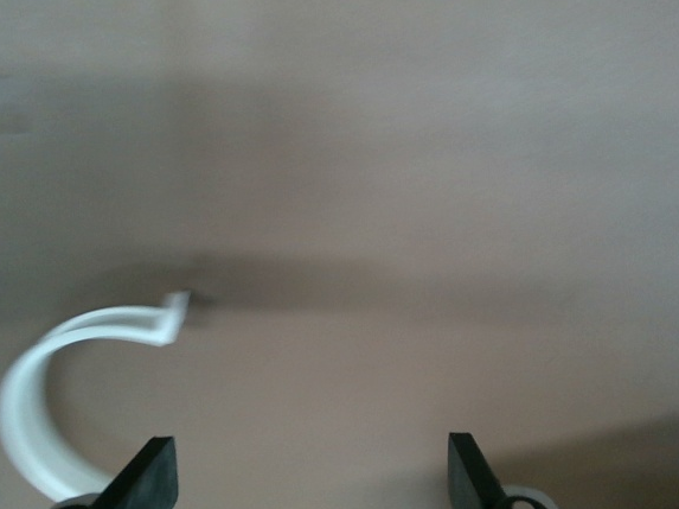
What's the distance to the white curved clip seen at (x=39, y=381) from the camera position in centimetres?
30.4 cm
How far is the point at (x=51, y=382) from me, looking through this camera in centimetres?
30.9 cm
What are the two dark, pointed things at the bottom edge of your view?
The gripper's fingers
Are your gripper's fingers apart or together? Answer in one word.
Apart
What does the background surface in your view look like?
It is a plain, blurry beige-grey surface with soft shadows across it.
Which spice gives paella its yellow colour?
Saffron
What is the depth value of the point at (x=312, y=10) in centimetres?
23.9 cm
